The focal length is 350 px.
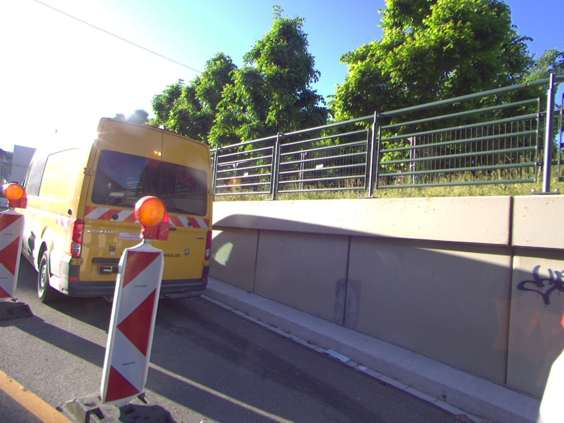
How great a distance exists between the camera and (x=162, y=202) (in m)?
2.46

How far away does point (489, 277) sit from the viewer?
12.1ft

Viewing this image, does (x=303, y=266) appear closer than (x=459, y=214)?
No

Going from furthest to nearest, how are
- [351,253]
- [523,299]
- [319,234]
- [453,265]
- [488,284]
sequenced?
[319,234] > [351,253] > [453,265] > [488,284] > [523,299]

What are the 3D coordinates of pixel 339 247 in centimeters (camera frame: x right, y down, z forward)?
(85, 52, 509)

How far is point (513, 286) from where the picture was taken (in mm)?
3547

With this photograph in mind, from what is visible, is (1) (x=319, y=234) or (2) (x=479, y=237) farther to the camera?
(1) (x=319, y=234)

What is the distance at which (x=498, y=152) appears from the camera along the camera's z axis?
149 inches

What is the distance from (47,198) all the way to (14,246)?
30.4 inches

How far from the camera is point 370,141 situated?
4.97m

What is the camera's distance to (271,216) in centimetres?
604

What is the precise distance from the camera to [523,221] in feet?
11.3

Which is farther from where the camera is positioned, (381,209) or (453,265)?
(381,209)

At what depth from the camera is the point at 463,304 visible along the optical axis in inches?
151

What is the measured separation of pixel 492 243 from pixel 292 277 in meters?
3.00

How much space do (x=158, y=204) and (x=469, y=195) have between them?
4015mm

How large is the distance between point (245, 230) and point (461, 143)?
3.97m

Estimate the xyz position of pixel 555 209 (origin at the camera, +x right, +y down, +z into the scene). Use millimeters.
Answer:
(2586, -17, 3270)

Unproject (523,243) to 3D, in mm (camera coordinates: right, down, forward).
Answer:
(2402, 310, 3420)

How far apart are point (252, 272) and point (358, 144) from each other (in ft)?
9.60

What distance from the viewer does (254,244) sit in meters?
6.45

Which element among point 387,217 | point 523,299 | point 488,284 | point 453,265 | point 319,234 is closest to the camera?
point 523,299

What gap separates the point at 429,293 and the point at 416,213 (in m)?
0.93
